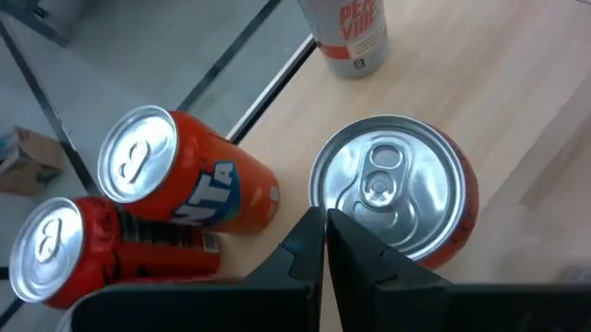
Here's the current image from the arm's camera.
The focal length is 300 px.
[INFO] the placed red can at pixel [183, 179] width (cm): 6
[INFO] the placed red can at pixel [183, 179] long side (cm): 12
